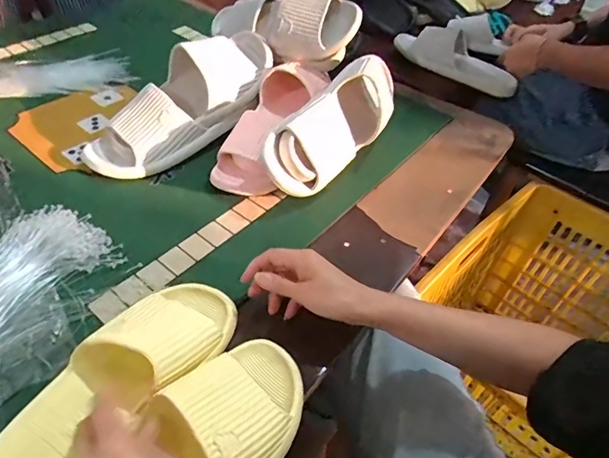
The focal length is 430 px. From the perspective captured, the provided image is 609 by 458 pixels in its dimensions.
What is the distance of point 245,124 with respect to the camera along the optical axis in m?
0.622

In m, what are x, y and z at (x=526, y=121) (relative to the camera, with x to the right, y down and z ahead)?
(0.443, -0.214, 0.851)

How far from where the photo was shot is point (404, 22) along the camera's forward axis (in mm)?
1038

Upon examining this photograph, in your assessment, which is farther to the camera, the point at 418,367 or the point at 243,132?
the point at 243,132

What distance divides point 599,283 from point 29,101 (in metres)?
1.149

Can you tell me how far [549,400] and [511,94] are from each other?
64.7cm

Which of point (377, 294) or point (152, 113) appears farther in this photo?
point (152, 113)

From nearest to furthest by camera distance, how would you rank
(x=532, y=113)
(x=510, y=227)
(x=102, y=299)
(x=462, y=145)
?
1. (x=102, y=299)
2. (x=462, y=145)
3. (x=532, y=113)
4. (x=510, y=227)

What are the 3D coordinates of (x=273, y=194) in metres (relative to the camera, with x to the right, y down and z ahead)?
(-0.045, -0.049, 0.610)

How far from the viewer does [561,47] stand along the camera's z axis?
2.627 feet

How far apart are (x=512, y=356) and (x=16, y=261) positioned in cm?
54.5

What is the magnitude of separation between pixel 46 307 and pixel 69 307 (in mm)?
23

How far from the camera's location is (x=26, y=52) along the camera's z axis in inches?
33.89

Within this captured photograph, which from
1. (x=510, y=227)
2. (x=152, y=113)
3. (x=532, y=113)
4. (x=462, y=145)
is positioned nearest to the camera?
(x=152, y=113)

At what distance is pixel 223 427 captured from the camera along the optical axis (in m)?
0.340

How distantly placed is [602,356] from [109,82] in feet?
2.770

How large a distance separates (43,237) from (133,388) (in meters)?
0.227

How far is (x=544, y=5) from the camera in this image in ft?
4.609

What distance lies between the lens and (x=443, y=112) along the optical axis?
76.3 centimetres

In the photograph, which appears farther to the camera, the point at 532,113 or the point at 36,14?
the point at 36,14

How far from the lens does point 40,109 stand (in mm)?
724

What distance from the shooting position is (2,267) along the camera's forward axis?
475 mm

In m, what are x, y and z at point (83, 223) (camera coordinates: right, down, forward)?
(-0.276, -0.007, 0.532)
